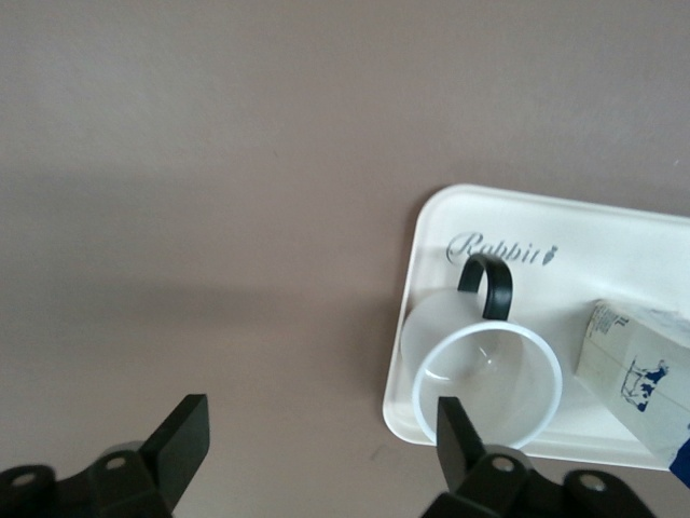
L/R offset from the jaws to the cup at pixel x=491, y=372: 0.126 meters right
forward gripper travel left to the cup at pixel x=491, y=372: 0.170 meters
the milk at pixel x=642, y=378 L-R distance from jaws: 0.203 meters right
